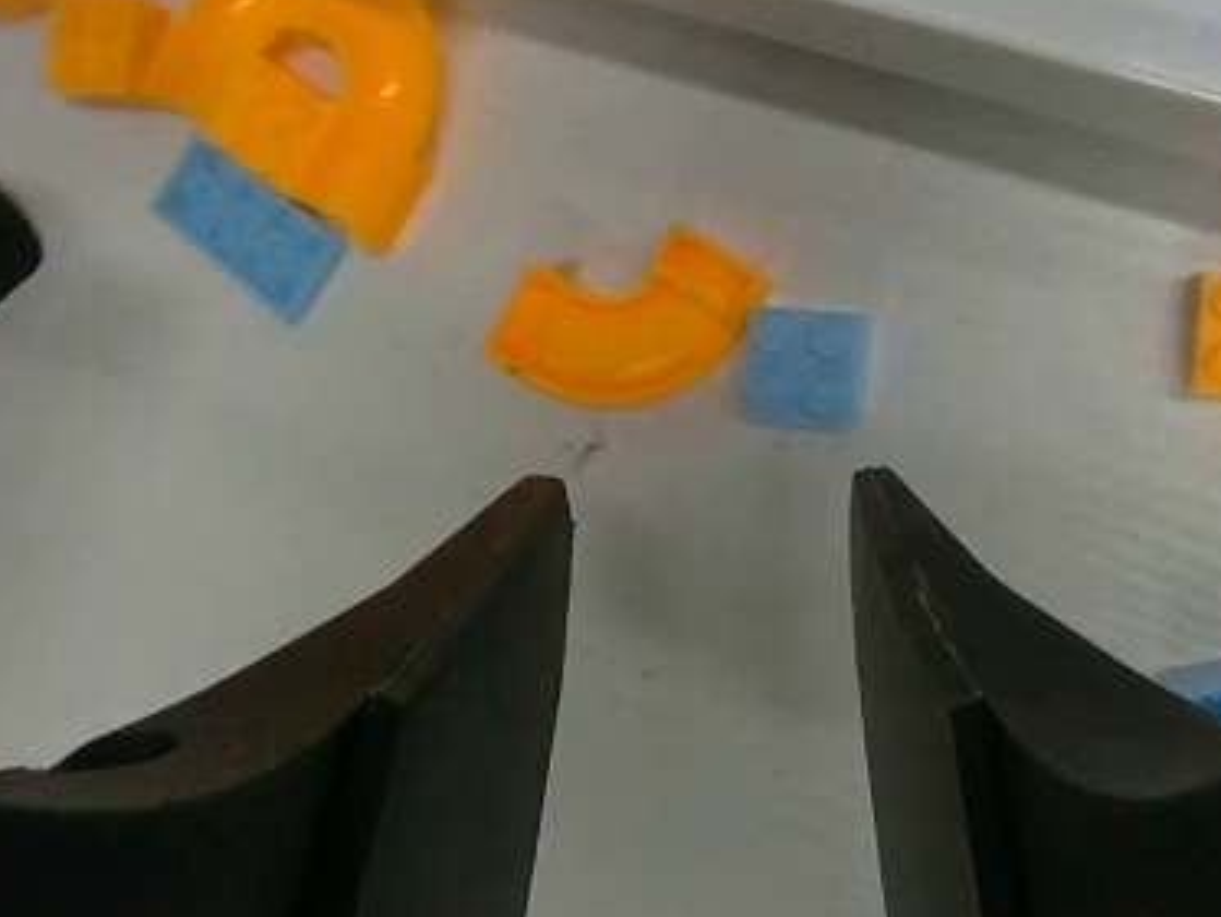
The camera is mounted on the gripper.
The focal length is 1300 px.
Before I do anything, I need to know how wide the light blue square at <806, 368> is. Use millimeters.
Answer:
Approx. 18 mm
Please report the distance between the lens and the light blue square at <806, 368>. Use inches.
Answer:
Approx. 7.1 in
